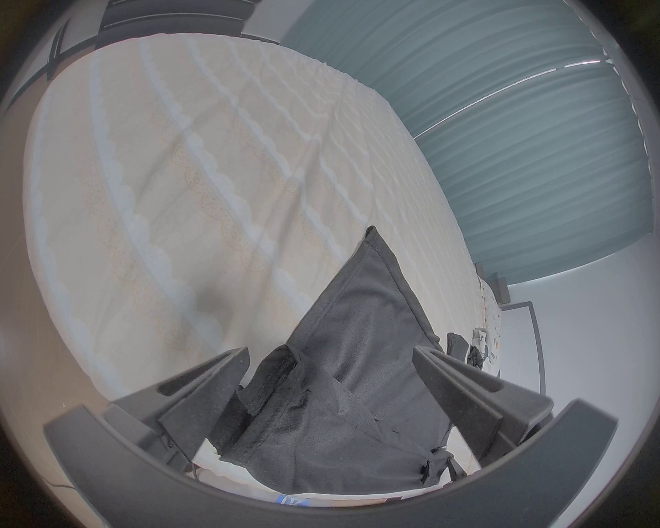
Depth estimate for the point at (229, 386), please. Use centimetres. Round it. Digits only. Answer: 7
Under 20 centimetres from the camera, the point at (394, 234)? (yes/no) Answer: no
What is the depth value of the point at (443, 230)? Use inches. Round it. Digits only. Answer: 25
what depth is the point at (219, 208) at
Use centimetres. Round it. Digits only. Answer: 13
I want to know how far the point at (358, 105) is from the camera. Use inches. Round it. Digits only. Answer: 17
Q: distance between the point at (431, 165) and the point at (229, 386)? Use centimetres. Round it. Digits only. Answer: 169
